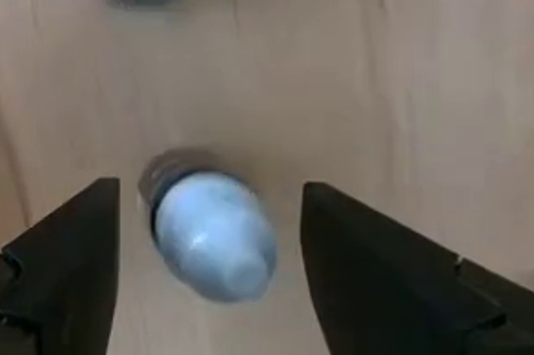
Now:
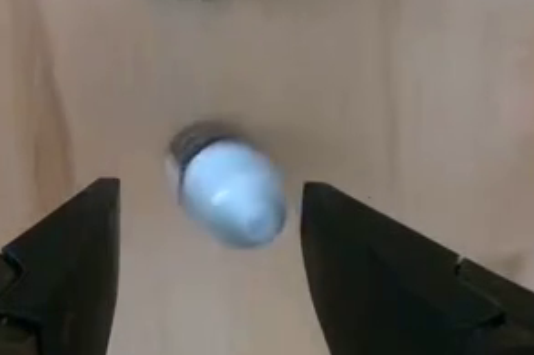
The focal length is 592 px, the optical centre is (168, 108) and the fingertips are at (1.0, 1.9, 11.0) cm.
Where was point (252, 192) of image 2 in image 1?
[236, 235]
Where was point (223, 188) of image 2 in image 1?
[201, 231]
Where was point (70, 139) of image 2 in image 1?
[25, 180]
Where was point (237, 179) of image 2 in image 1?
[218, 219]
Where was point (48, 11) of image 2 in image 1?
out of view
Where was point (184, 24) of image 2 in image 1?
[145, 40]
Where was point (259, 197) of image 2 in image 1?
[244, 242]
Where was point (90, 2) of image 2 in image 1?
[36, 23]
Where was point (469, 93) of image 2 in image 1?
[470, 96]
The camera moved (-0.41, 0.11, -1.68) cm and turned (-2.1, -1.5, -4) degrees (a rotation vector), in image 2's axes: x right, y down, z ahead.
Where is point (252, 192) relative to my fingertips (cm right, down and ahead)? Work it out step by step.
In image 1: (236, 235)
Lens distortion: small
Corrected for the turn = (236, 235) rotated by (2.1, 1.5, 4) degrees = (243, 218)
Disparity in y = 218 - 192 = 26 px
Pixels from centre = 218 - 108 = 110 px
Depth = (focal length · move down - pixels from centre · move ahead) / disparity = (592 · 0.11 - 110 · (-1.68)) / 26 = (65.12 - (-184.8)) / 26 = 249.92 / 26 = 9.6 cm
Right of the camera = (x - centre x) · depth / focal length = (252 - 168) · 9.6 / 592 = 1.4 cm
Down from the camera = (y - centre y) · depth / focal length = (192 - 108) · 9.6 / 592 = 1.4 cm
From the fingertips = (right, down, depth) - fingertips = (1.4, 1.4, 9.6) - (1.0, 1.9, 11.0) = (0.4, -0.5, -1.4) cm
Would closing now pinch that exact spot? yes
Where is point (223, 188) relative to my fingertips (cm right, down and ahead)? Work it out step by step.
In image 1: (201, 231)
Lens distortion: small
Corrected for the turn = (201, 231) rotated by (2.1, 1.5, 4) degrees = (208, 211)
Disparity in y = 211 - 188 = 23 px
Pixels from centre = 211 - 108 = 103 px
Depth = (focal length · move down - pixels from centre · move ahead) / disparity = (592 · 0.11 - 103 · (-1.68)) / 23 = (65.12 - (-173.04)) / 23 = 238.16 / 23 = 10.4 cm
Right of the camera = (x - centre x) · depth / focal length = (223 - 168) · 10.4 / 592 = 1.0 cm
Down from the camera = (y - centre y) · depth / focal length = (188 - 108) · 10.4 / 592 = 1.4 cm
From the fingertips = (right, down, depth) - fingertips = (1.0, 1.4, 10.4) - (1.0, 1.9, 11.0) = (0.0, -0.5, -0.6) cm
Would closing now pinch that exact spot? yes
